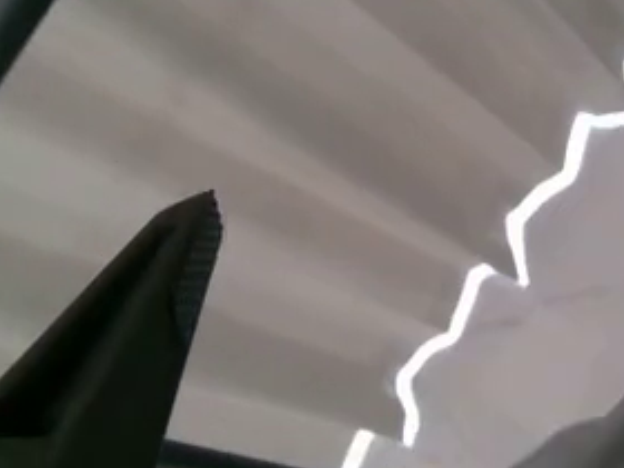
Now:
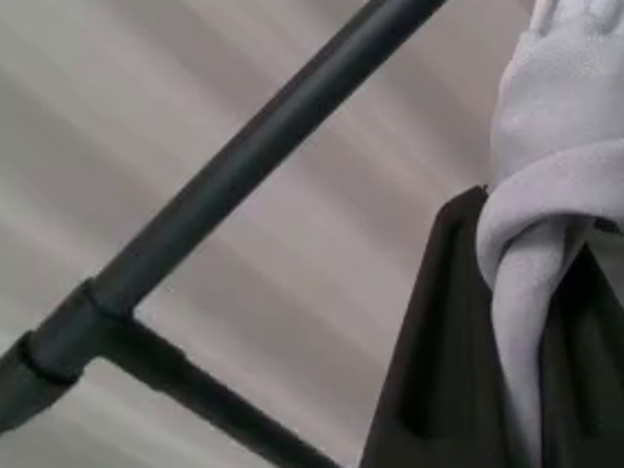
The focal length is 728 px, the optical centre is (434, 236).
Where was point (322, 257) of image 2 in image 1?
[70, 200]
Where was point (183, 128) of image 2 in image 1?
out of view
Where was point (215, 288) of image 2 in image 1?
out of view
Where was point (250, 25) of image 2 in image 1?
out of view
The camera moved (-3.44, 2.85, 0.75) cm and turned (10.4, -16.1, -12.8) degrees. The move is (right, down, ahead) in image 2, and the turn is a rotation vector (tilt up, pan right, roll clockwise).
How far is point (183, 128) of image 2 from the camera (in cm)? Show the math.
Match in image 1: out of view, so can't triangulate
Estimated depth ≈ 91.5 cm
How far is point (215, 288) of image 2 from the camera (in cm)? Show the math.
Match in image 1: out of view, so can't triangulate
Estimated depth ≈ 100.4 cm
